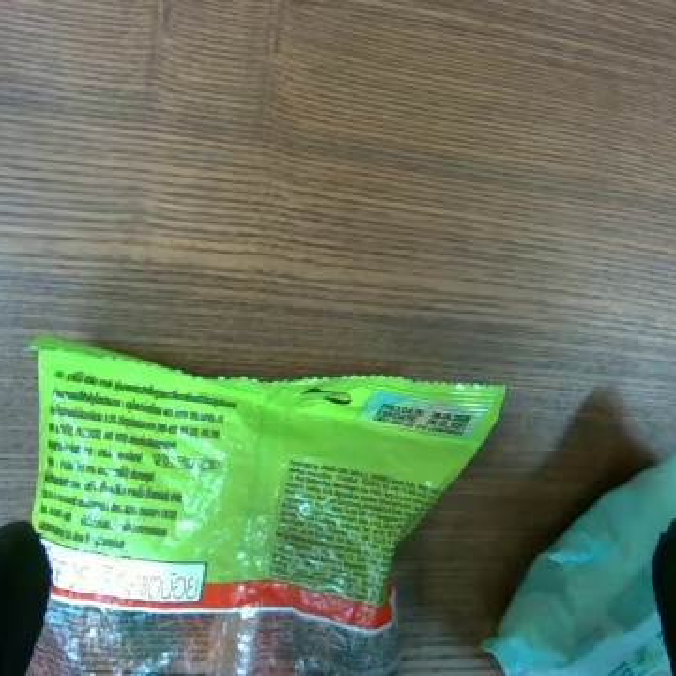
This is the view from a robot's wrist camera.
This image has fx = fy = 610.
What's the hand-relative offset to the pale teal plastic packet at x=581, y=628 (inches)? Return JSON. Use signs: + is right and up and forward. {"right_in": 3.2, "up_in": -4.4, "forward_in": 3.0}
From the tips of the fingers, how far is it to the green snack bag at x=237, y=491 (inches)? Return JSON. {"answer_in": 3.6}
